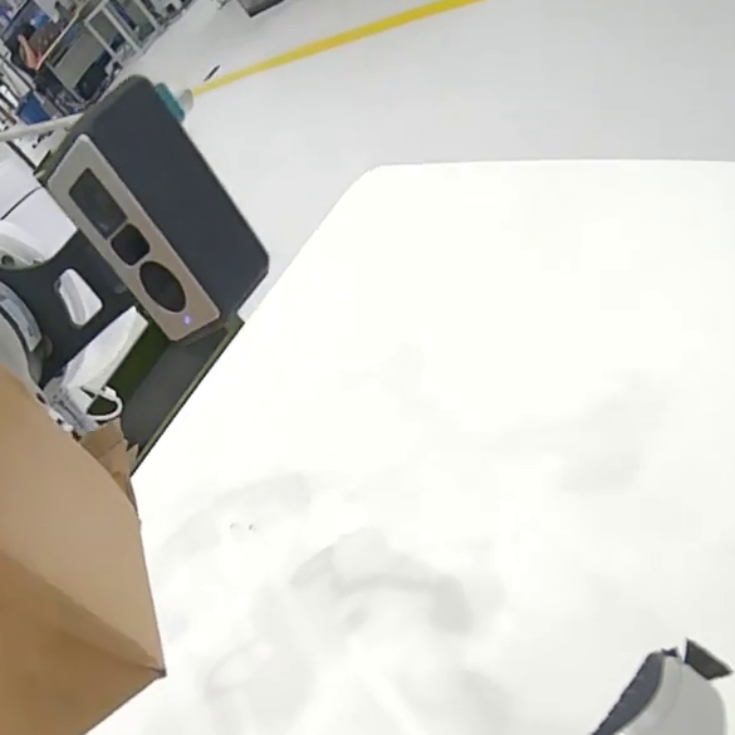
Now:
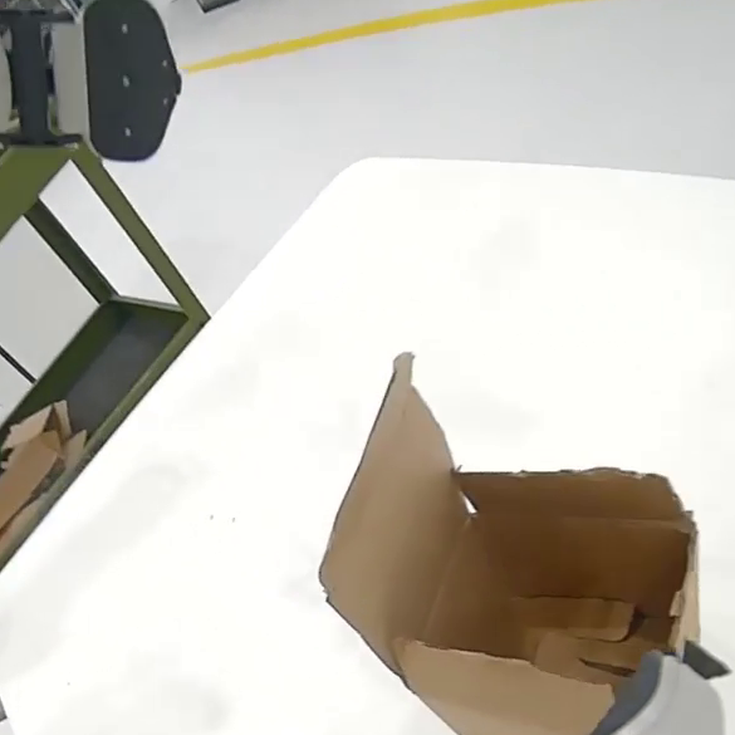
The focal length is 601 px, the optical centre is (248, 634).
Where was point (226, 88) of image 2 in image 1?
[265, 92]
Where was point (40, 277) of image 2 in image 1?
hidden
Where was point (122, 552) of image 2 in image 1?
[165, 559]
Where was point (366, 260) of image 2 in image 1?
[384, 265]
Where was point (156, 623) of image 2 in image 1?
[195, 625]
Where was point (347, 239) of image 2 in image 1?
[367, 245]
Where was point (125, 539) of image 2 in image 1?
[167, 547]
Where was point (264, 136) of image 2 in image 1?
[307, 136]
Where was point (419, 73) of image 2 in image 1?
[459, 56]
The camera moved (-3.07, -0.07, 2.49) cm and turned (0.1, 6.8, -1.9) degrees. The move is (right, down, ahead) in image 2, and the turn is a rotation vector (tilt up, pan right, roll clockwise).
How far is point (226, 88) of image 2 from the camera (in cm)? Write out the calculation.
In image 1: (265, 92)
Lens distortion: too large to triangulate
Estimated depth ≈ 224.7 cm
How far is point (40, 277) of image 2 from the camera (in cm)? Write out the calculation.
In image 1: hidden, so can't triangulate
Estimated depth ≈ 145.2 cm
